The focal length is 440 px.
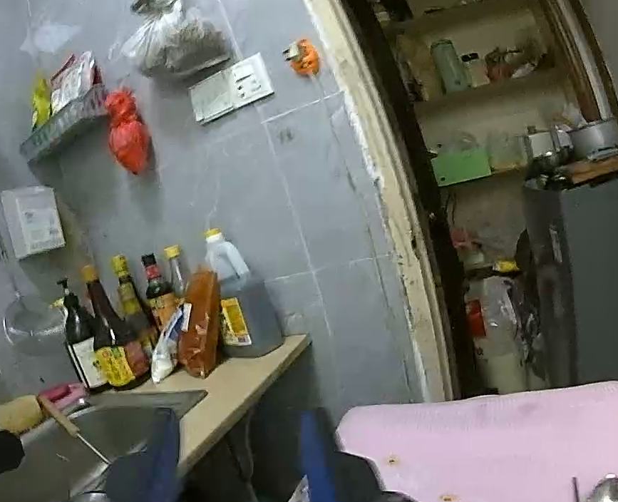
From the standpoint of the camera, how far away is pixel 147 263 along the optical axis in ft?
2.94

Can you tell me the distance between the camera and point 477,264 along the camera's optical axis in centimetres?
188.7

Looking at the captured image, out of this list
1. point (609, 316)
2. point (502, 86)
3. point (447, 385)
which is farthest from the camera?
point (502, 86)

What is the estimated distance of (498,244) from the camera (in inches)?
73.59

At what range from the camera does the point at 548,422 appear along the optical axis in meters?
0.35

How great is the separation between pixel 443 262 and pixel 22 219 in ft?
4.22

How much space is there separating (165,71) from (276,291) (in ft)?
1.57

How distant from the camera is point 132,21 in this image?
2.713ft

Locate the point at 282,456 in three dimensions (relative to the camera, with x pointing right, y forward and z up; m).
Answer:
(-0.050, 0.923, -0.464)

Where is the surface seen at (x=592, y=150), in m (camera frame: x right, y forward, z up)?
(0.876, 1.115, 0.330)

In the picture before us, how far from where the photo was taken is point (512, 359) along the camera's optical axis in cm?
154.2

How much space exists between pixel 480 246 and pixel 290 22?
1.46 meters

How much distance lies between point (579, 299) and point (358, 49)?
0.78 metres

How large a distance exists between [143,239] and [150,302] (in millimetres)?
151

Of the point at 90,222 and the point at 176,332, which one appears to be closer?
the point at 176,332

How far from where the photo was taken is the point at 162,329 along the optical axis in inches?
35.19

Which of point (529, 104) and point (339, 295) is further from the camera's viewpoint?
point (529, 104)

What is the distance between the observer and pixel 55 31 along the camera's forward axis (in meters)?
0.91

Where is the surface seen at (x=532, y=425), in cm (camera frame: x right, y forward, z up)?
(21.9, 35.5, -15.4)

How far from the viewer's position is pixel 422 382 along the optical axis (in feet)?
2.61

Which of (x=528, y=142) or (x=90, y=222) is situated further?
(x=528, y=142)

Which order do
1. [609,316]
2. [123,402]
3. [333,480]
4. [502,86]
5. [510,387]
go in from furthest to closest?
[502,86] → [510,387] → [609,316] → [123,402] → [333,480]

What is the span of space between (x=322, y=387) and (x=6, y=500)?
25.53 inches
